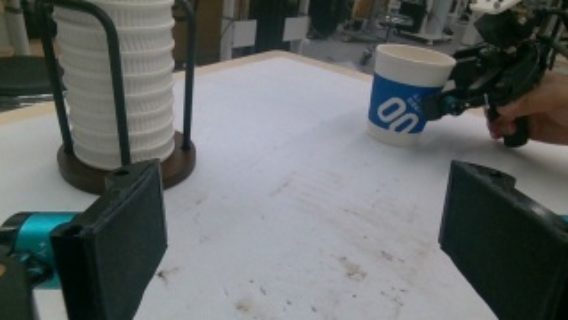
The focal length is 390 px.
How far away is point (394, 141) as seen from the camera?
41.4 cm

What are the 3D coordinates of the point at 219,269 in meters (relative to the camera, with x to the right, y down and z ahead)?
(-0.039, 0.066, 0.227)

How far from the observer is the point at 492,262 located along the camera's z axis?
0.279 ft

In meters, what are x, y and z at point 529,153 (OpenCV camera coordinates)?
(0.283, -0.007, 0.455)

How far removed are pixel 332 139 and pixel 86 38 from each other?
253 millimetres

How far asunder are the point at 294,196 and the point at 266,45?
1285mm

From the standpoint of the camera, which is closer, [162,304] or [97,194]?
[162,304]

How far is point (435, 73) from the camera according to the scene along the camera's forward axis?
37.4 centimetres

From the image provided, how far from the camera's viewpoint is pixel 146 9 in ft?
0.797

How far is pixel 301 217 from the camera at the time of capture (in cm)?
28.3

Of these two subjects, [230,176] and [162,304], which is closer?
[162,304]

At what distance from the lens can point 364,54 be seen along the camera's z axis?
11.540 ft

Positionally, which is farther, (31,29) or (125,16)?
(31,29)

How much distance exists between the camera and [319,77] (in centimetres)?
61.4

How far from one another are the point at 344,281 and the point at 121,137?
17.3 cm

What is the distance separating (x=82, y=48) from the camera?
0.242 meters

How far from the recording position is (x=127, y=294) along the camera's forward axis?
0.253 feet

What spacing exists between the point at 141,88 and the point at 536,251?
0.813 ft

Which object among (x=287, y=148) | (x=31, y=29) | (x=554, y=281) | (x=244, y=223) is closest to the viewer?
(x=554, y=281)

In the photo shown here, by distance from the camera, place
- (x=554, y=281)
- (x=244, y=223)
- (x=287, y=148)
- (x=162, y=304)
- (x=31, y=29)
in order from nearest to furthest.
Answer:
1. (x=554, y=281)
2. (x=162, y=304)
3. (x=244, y=223)
4. (x=287, y=148)
5. (x=31, y=29)

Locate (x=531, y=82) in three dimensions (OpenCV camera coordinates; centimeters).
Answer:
(22.8, -7.1, 36.7)

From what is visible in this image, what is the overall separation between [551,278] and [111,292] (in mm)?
80

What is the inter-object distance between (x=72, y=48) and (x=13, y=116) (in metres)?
0.174
